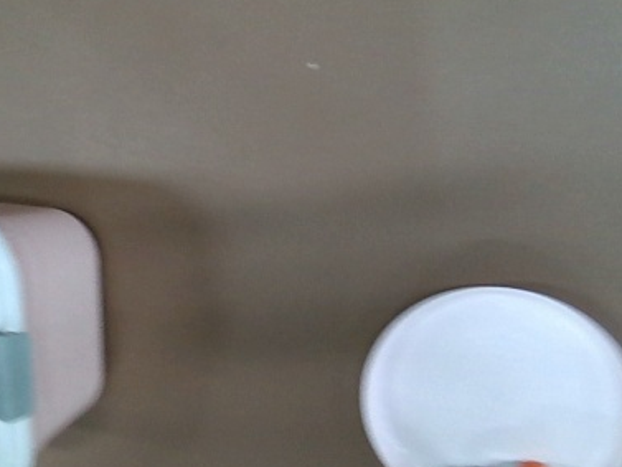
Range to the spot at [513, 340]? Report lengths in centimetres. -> 45.7 cm
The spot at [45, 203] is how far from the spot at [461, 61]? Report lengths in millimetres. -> 377 mm
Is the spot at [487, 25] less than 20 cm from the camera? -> No
